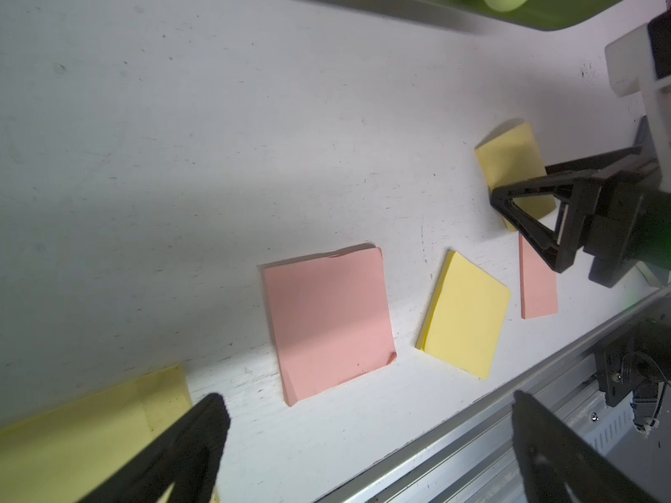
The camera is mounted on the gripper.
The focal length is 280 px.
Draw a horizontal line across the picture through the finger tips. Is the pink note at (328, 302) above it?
Yes
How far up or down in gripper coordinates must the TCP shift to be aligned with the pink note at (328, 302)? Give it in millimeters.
Down: 21 millimeters
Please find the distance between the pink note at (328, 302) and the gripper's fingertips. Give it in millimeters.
Approximately 90 millimeters
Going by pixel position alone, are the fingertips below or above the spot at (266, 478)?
Above
